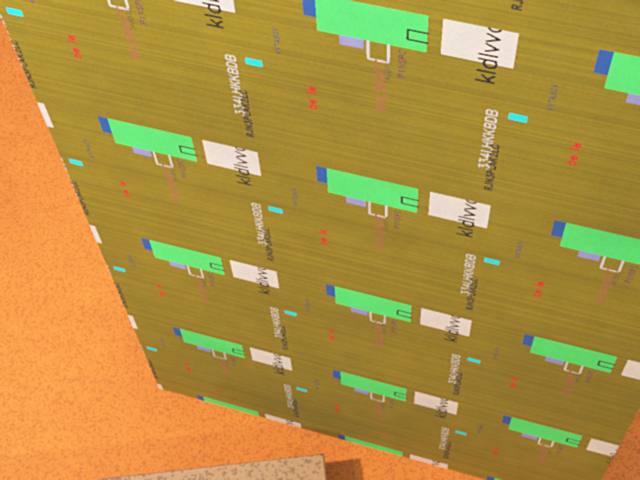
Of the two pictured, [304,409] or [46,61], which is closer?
[46,61]

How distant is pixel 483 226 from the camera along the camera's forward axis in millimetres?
302

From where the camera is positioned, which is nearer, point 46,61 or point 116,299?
point 46,61

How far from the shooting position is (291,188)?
316 mm

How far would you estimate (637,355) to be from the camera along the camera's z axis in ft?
1.102

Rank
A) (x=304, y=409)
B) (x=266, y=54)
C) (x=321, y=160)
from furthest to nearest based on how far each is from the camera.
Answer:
(x=304, y=409)
(x=321, y=160)
(x=266, y=54)

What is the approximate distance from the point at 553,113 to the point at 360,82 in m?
0.048

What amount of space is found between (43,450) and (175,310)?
0.392 feet

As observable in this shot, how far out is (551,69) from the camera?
24.0 centimetres

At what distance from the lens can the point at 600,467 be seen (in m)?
0.418

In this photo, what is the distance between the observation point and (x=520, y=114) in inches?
10.10

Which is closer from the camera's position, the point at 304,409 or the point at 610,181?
the point at 610,181

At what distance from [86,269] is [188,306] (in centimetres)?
14.3

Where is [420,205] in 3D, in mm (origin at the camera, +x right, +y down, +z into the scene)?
(29, -10, 303)

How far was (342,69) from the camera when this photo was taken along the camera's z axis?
0.263m

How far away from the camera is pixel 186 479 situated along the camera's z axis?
1.477 feet

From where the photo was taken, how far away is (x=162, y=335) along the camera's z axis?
1.450 feet

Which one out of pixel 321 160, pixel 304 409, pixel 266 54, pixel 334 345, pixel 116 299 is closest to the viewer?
pixel 266 54

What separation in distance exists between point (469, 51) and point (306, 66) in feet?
0.144

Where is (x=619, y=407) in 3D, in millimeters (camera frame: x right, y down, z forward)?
(105, 59, 370)

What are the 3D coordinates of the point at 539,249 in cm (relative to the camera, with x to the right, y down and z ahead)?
(6.3, 0.3, 30.3)

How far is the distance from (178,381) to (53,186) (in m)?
0.146

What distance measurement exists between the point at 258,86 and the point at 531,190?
0.077m
